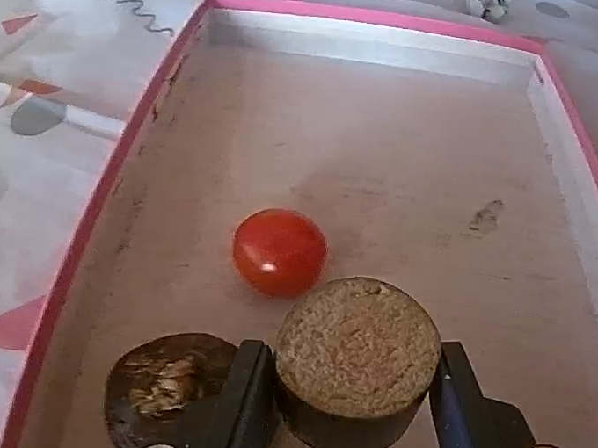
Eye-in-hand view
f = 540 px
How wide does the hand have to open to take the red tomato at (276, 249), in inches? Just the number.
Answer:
1.2
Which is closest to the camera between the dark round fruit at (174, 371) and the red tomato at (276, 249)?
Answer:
dark round fruit
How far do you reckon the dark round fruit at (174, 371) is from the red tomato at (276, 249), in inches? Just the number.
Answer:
2.1
